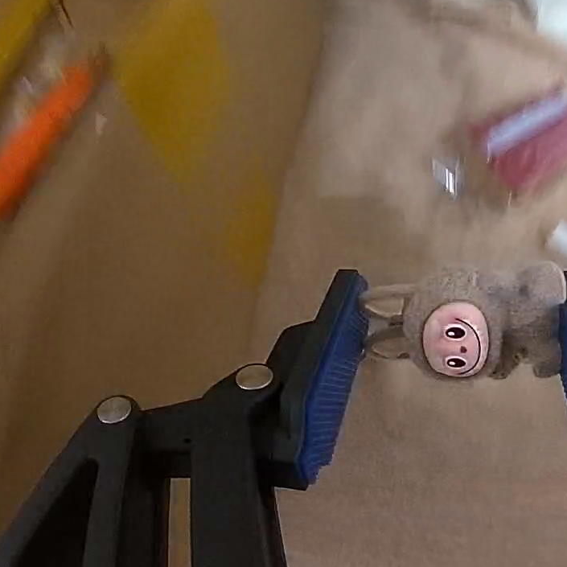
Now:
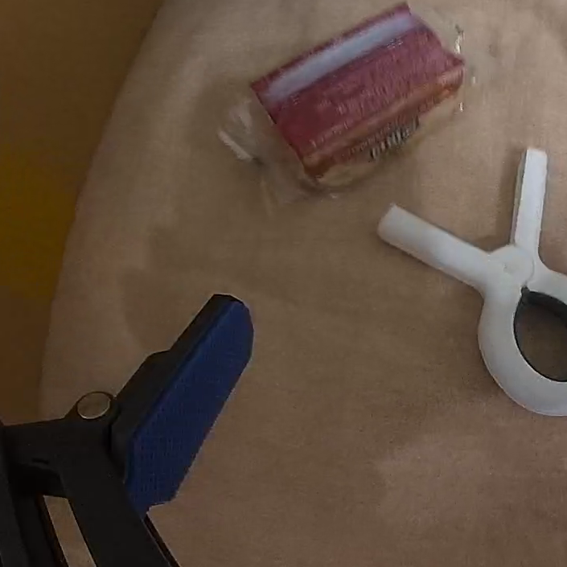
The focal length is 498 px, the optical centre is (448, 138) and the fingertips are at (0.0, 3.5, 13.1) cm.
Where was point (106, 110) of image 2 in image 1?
[300, 133]
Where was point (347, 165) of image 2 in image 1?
[532, 195]
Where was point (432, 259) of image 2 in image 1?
out of view
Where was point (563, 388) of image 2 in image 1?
out of view
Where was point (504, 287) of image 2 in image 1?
out of view
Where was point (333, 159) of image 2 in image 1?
[526, 192]
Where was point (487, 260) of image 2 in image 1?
out of view
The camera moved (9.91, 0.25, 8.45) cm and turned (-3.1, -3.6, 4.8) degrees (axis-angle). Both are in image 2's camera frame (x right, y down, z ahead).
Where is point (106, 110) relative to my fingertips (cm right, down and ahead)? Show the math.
Same point in image 1: (300, 133)
Lens distortion: too large to triangulate
Estimated depth ≈ 20.8 cm
Right of the camera ≈ -17.3 cm
Down from the camera ≈ -1.4 cm
Offset = (right, down, depth) - fingertips = (-17.3, -1.4, 20.8) - (0.0, 3.5, 13.1) = (-17.3, -4.9, 7.7) cm
Between the fingers? no
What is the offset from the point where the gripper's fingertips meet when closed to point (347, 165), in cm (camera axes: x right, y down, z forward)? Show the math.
Same point in image 1: (532, 195)
Lens distortion: small
Corrected for the turn = (532, 195) rotated by (3.1, 3.6, -4.8) degrees = (568, 160)
Parallax in x = 568 - 347 = 221 px
Pixels from centre = 568 - 448 = 120 px
Depth = (focal length · move right - pixels from centre · move ahead) / parallax = (498 · 9.91 - 120 · 8.45) / 221 = (4935.18 - 1014) / 221 = 3921.18 / 221 = 17.7 cm
Right of the camera = (x - centre x) · depth / focal length = (347 - 448) · 17.7 / 498 = -3.6 cm
Down from the camera = (y - centre y) · depth / focal length = (165 - 138) · 17.7 / 498 = 1.0 cm
Offset = (right, down, depth) - fingertips = (-3.6, 1.0, 17.7) - (0.0, 3.5, 13.1) = (-3.6, -2.5, 4.6) cm
Between the fingers? no
